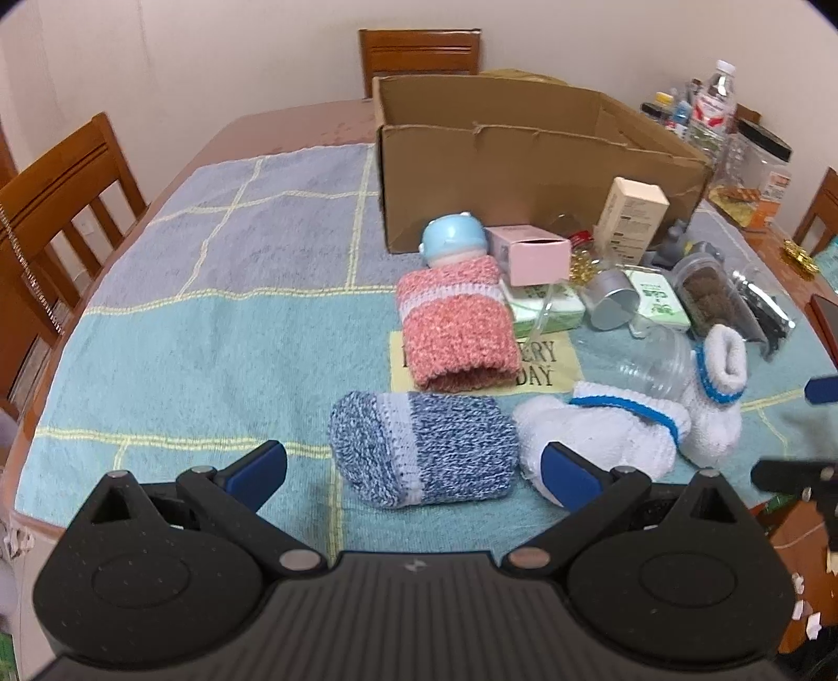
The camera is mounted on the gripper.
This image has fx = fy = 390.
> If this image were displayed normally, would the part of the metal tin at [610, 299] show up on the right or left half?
right
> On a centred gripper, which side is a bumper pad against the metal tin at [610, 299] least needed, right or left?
left
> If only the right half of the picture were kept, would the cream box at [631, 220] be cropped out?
no
